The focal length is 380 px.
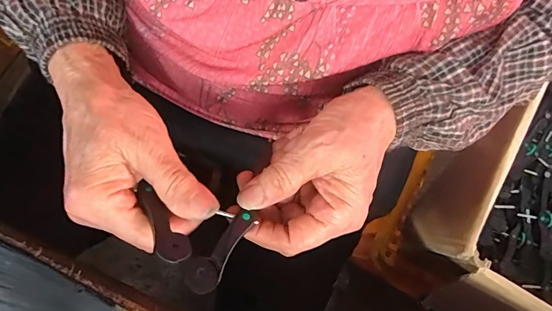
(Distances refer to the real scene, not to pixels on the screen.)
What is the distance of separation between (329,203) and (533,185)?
40.1cm

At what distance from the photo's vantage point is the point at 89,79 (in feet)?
0.72

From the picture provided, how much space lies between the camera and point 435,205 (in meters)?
0.42

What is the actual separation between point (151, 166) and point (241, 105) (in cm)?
13.2

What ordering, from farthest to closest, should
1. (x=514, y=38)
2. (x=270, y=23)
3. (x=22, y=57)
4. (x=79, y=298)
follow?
(x=22, y=57), (x=514, y=38), (x=270, y=23), (x=79, y=298)

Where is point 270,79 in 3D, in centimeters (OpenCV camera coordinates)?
(-0.4, -5.4, 27.3)

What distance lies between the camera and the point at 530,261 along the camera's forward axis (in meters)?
0.47

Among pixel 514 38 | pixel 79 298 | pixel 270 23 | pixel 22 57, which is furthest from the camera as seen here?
pixel 22 57

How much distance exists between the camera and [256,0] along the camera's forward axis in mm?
228

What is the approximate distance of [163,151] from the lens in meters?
0.21

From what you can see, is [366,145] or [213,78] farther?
[213,78]

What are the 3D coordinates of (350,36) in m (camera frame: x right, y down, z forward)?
(0.047, -0.074, 0.238)

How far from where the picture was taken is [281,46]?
0.26 meters

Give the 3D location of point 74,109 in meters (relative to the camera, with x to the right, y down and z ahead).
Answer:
(-0.111, -0.026, 0.214)

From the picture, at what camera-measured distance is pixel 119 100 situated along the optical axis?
0.22m

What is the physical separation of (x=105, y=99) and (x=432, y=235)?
337 mm

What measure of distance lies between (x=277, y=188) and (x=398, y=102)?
0.09 m

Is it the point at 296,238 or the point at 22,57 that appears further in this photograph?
the point at 22,57

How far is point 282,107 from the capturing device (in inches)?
12.79

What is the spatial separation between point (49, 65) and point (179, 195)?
0.12m

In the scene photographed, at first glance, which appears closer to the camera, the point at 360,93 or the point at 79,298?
the point at 79,298

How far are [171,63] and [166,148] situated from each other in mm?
130

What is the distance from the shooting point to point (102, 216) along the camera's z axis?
201mm
